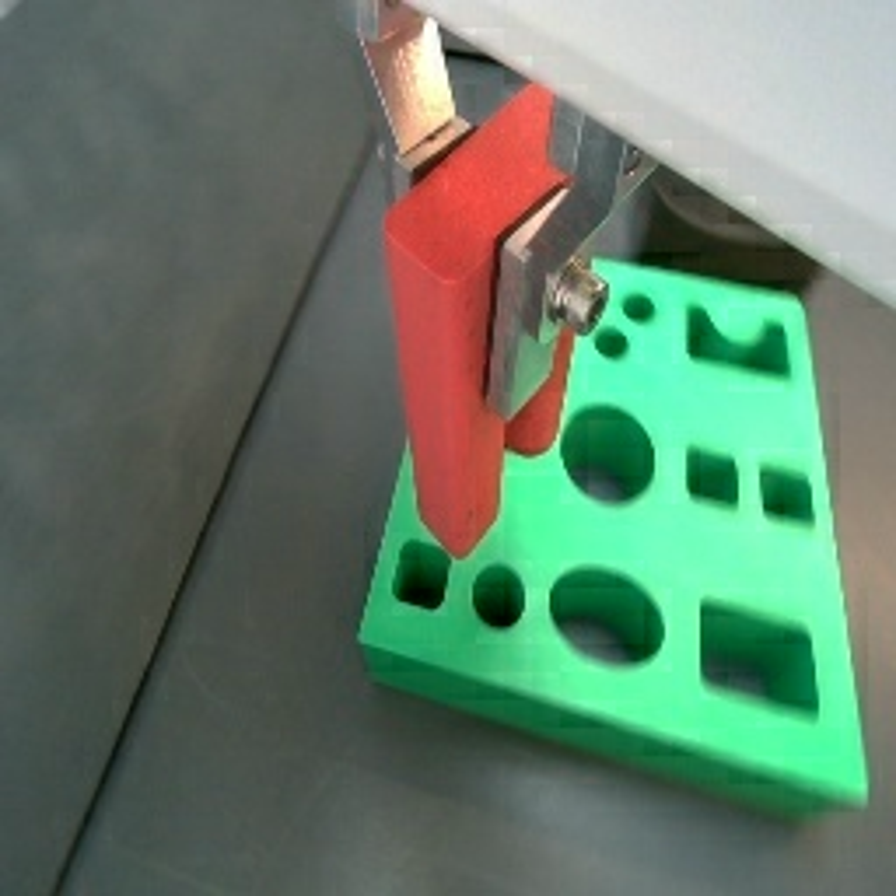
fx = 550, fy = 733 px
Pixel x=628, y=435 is 3.5 centimeters above the tabletop.
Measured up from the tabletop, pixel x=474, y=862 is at 0.0 centimeters.
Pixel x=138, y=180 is 9.9 centimeters above the tabletop.
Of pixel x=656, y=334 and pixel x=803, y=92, pixel x=656, y=334 is lower.
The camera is 30.9 centimeters above the tabletop.
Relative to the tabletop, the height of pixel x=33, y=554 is 6.3 centimeters.
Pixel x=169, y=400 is 4.4 centimeters above the tabletop.
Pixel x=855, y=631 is 0.0 centimeters above the tabletop.
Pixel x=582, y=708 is 4.9 centimeters above the tabletop.
